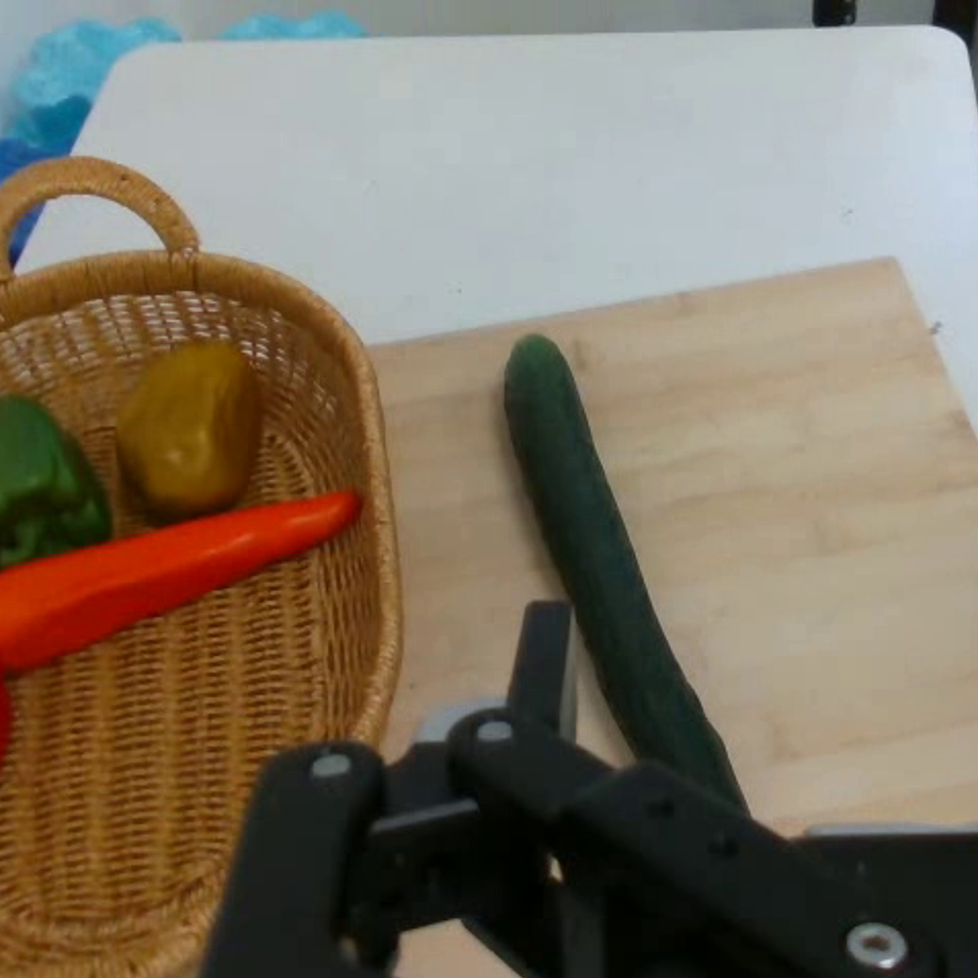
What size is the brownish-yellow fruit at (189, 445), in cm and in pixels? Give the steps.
Actual span ≈ 8.6 cm
Endpoints: (189, 345), (189, 515)
Span in the image = 515 - 345 = 170 px
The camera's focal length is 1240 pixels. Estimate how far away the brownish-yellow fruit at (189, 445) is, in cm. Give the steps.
Distance = focal length * actual span / span in the image = 1240 * 8.6 / 170 = 62.7 cm
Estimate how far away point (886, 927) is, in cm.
9.6
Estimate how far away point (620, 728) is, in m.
0.534
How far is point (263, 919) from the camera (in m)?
0.104
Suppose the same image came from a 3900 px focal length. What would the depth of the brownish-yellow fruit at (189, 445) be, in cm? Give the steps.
Distance = focal length * actual span / span in the image = 3900 * 8.6 / 170 = 197.3 cm
